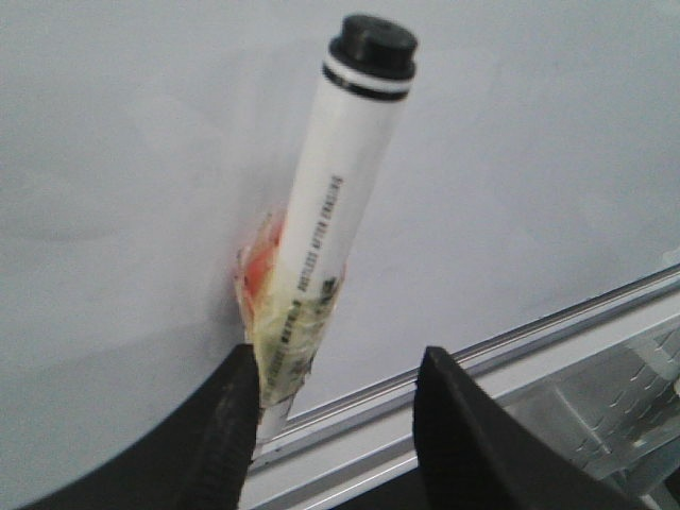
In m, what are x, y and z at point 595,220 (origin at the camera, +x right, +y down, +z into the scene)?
(0.099, -0.005, 0.206)

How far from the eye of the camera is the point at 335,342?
7.11 inches

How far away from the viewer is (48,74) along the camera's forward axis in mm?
88

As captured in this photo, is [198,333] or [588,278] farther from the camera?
[588,278]

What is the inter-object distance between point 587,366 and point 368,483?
5.60 inches

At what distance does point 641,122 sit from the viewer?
0.573 ft

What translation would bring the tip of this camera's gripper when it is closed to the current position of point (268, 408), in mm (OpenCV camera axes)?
(-18, 13, 21)

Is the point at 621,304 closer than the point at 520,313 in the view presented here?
No

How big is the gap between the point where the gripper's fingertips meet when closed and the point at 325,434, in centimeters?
10.7

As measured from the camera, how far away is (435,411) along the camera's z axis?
9.8 cm

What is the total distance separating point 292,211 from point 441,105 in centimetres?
5.1

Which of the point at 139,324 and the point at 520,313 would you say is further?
the point at 520,313

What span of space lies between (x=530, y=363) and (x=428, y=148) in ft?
0.626

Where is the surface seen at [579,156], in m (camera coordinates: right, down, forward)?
(0.078, -0.025, 0.172)

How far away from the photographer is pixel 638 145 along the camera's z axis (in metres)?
0.183

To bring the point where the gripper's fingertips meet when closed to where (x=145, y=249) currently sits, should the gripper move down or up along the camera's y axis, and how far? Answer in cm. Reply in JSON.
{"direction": "up", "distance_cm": 3.0}

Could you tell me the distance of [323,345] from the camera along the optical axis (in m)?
0.179

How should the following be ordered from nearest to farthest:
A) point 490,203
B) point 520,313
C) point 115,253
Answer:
point 115,253 → point 490,203 → point 520,313

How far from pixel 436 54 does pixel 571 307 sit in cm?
17.8

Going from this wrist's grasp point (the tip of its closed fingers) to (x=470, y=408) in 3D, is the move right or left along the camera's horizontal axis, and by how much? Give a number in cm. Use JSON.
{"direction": "right", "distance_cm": 2.2}

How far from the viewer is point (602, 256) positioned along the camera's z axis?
0.756 feet

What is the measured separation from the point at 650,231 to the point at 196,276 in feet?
0.667

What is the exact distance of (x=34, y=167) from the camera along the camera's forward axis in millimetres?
97

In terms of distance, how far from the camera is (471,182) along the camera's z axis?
0.511ft

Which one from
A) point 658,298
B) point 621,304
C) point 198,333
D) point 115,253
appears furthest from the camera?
point 658,298

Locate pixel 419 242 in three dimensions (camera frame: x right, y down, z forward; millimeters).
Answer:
(25, 3, 164)

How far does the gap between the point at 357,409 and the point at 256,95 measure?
0.148m
